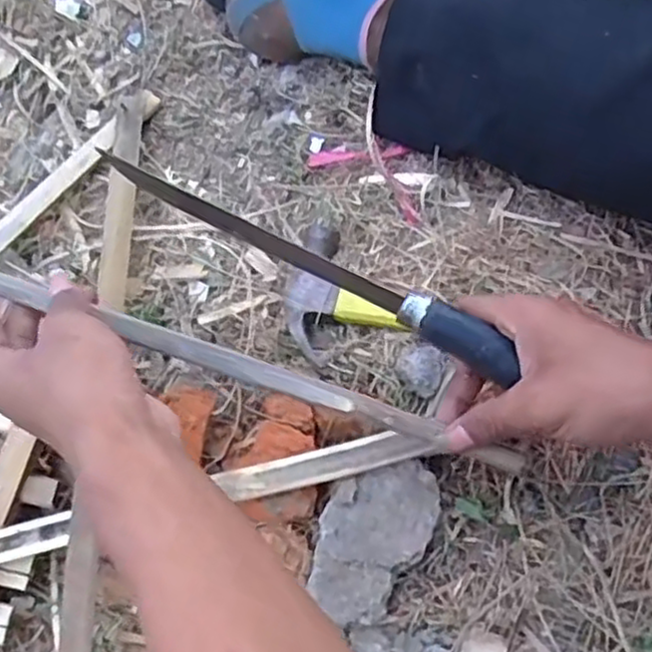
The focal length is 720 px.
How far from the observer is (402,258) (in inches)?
18.80

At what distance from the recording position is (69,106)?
0.56m

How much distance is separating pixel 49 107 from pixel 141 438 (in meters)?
0.36

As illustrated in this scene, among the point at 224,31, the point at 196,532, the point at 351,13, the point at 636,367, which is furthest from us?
the point at 224,31

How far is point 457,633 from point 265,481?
136 millimetres

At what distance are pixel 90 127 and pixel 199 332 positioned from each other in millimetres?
200

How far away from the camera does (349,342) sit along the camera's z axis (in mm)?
461

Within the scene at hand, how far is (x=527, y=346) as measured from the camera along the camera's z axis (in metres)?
0.36

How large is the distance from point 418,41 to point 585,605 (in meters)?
0.36

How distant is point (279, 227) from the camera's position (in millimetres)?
503

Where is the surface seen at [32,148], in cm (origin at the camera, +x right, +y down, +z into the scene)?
(-22.4, -13.6, 55.3)

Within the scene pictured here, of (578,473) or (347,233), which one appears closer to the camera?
(578,473)

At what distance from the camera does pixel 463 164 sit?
499 millimetres

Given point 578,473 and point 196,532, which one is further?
point 578,473

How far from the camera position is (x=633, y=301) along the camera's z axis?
44.6 cm

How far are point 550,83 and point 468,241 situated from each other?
0.11 m

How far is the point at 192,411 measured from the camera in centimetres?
44.4

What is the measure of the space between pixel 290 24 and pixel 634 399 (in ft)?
1.18

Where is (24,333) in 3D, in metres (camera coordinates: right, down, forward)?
(-0.173, 0.004, 0.418)

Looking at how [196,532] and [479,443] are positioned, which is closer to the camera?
[196,532]

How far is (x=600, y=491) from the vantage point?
0.41m

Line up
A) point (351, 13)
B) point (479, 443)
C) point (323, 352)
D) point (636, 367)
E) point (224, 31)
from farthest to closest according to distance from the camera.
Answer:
point (224, 31), point (351, 13), point (323, 352), point (479, 443), point (636, 367)

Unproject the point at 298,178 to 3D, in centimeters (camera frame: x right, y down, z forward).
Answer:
(-1.9, -10.5, 51.0)
